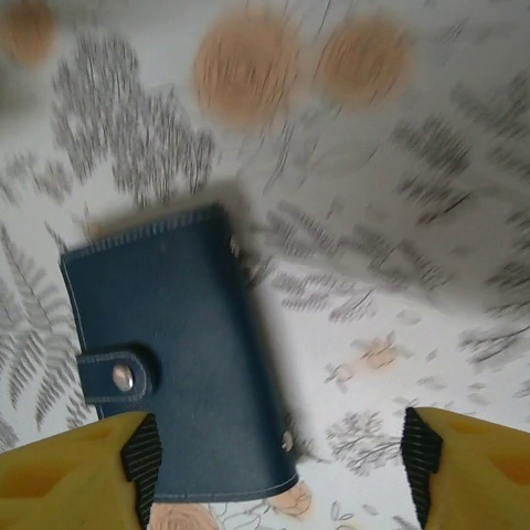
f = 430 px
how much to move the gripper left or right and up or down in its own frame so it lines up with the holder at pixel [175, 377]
3.8cm to the left, 3.2cm down
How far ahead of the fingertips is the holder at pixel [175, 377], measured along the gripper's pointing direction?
roughly 5.6cm
